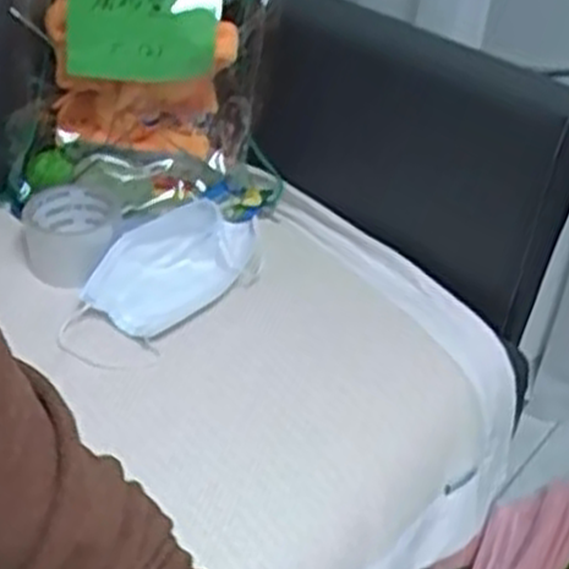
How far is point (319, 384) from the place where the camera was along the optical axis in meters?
0.817

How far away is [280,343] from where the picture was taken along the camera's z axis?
0.854m

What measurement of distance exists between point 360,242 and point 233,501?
31.7 centimetres

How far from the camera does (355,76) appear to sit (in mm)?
1010

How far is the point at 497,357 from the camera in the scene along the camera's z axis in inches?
33.87

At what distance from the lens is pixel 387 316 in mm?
880

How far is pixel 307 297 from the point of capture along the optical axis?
0.901m

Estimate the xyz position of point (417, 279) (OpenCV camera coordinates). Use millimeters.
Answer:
(127, -5, 900)

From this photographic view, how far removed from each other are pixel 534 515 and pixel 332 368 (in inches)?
17.82

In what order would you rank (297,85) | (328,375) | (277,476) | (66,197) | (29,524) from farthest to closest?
(297,85)
(66,197)
(328,375)
(277,476)
(29,524)

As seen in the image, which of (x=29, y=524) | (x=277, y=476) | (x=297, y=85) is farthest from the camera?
(x=297, y=85)

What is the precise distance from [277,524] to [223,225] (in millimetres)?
301

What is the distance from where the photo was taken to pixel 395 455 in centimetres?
78.0

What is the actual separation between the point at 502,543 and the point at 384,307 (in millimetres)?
364

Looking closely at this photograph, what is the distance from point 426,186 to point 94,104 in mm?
378

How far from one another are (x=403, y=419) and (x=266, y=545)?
170mm

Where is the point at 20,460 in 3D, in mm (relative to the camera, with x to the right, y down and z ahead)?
(-91, 61, 319)

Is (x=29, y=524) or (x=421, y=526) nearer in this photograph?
(x=29, y=524)

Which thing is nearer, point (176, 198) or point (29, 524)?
point (29, 524)

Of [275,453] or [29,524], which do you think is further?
[275,453]

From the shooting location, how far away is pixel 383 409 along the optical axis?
0.807m

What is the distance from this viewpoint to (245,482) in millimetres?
734

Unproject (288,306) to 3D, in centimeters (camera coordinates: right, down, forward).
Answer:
(0.3, 2.1, 89.0)
